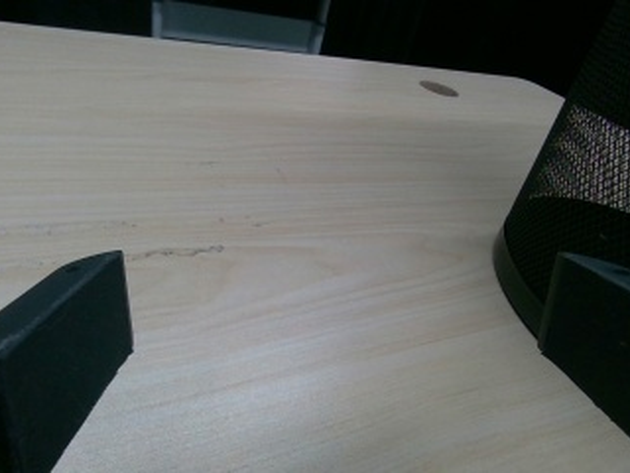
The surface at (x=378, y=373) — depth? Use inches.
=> 6.8 inches
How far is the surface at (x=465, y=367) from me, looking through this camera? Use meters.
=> 0.186 meters
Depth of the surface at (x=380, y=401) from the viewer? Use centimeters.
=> 16.3 centimeters
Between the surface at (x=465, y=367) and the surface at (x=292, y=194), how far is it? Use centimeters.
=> 13.8 centimeters
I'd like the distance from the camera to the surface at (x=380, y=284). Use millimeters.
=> 217 millimeters
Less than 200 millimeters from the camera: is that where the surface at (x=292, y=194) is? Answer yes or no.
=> No
